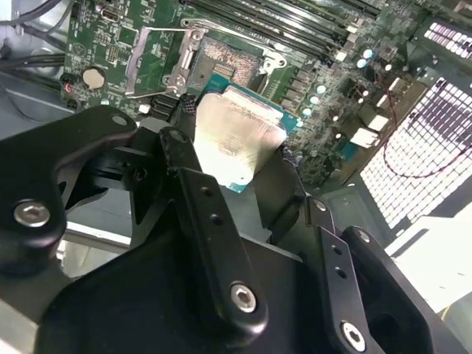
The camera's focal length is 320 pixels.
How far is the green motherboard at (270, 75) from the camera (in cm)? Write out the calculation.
Real size ≈ 31.8 cm
Opposite edges: (64, 75), (405, 75)
Size in the image = 405 − 64 = 341 px
Distance from the camera = focal length × real size ÷ size in the image = 320 × 31.8 ÷ 341 = 29.8 cm
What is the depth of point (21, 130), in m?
0.278
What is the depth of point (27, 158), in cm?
7.2
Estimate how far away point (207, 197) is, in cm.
8.4
